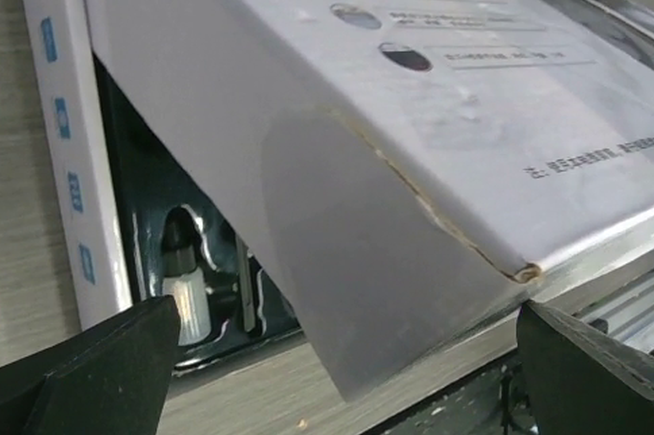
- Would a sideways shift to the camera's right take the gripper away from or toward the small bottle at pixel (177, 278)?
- away from
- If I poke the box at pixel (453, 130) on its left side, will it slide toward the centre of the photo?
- no
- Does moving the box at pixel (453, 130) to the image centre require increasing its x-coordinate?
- no
